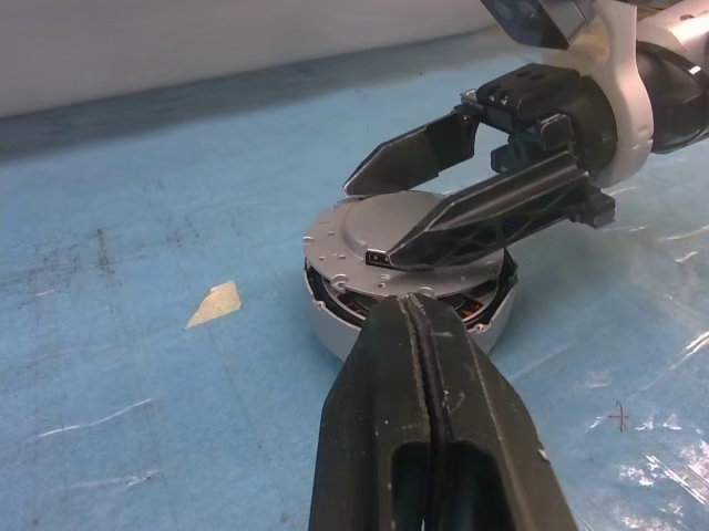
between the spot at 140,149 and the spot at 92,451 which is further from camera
the spot at 140,149
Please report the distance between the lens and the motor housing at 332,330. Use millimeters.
174 millimeters
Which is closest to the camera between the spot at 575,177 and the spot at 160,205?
the spot at 575,177
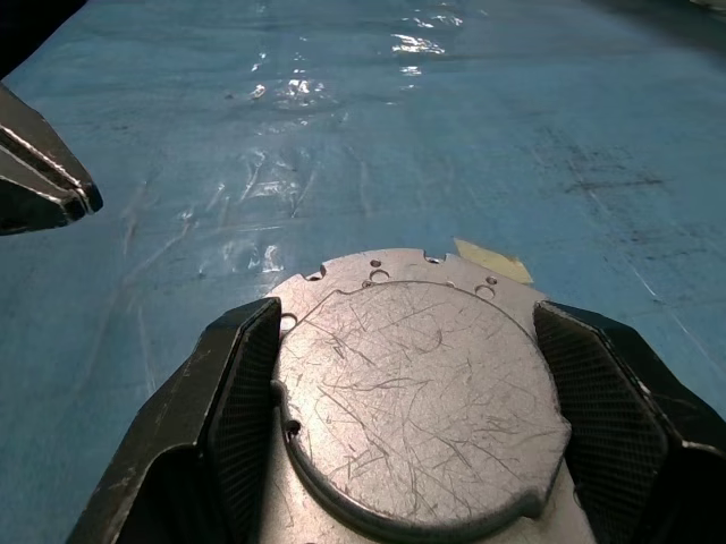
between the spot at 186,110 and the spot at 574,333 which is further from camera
the spot at 186,110
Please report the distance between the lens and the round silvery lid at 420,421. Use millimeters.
81 millimeters
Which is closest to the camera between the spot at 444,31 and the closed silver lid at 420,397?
the closed silver lid at 420,397
